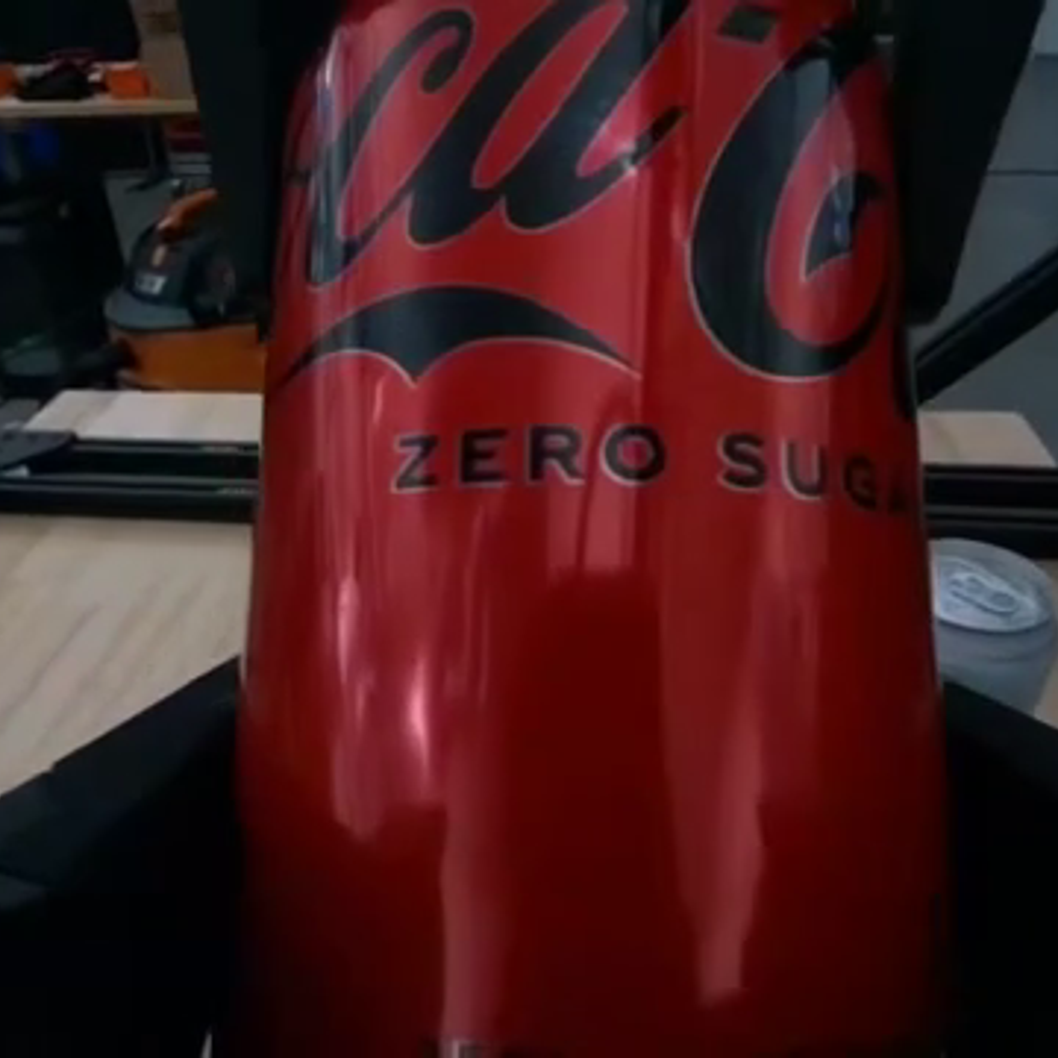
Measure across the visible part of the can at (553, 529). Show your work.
Physical size ≈ 5.7 cm
Endpoints: (257, 529), (921, 529)
Apparent size = 921 − 257 = 664 px
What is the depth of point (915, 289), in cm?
9.3
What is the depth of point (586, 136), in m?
0.076
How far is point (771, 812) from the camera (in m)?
0.067
